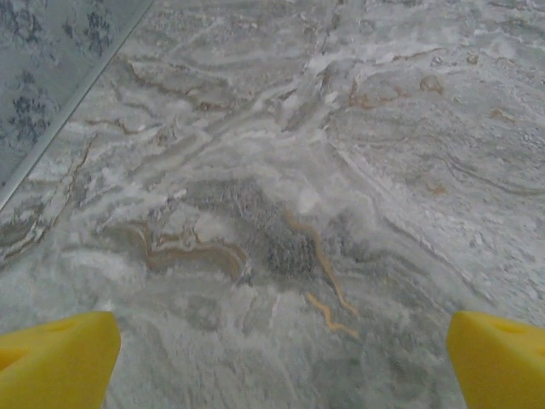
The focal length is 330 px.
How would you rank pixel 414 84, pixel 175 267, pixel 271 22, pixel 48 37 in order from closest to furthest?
pixel 175 267 < pixel 414 84 < pixel 271 22 < pixel 48 37

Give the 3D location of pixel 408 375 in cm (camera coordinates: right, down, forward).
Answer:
(5.5, 6.9, 13.3)

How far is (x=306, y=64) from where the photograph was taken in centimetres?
22.6

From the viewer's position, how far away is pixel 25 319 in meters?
0.167

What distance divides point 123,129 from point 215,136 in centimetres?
6.6

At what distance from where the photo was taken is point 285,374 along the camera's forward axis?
13.9 centimetres

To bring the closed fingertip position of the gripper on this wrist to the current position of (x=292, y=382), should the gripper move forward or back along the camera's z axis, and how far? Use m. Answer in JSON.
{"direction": "forward", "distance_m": 0.045}

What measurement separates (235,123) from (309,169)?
59 mm

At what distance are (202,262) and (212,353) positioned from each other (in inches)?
1.71

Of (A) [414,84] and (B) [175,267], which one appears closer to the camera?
(B) [175,267]

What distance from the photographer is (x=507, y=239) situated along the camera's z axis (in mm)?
153

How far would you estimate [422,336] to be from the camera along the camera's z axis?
0.139 metres

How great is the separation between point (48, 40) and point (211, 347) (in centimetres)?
29.0

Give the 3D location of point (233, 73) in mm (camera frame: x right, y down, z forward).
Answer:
(-26, -91, 232)

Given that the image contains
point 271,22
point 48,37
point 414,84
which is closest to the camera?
point 414,84

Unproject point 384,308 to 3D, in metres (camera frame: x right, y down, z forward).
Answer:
(0.050, 0.046, 0.146)

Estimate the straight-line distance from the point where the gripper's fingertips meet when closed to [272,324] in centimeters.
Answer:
6.0

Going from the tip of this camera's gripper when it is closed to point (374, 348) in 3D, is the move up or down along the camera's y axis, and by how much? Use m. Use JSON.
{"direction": "down", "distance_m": 0.026}

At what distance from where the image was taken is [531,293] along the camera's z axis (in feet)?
0.462

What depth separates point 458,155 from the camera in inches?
6.97

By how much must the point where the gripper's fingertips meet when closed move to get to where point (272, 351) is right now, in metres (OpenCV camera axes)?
(-0.001, 0.029, 0.051)

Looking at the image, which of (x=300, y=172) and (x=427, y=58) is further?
(x=427, y=58)

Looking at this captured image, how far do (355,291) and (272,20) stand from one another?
0.211 m

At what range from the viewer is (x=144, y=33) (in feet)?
0.883

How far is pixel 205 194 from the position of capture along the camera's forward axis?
187 millimetres

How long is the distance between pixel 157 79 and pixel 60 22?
0.130m

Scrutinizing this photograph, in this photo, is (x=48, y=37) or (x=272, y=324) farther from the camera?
(x=48, y=37)
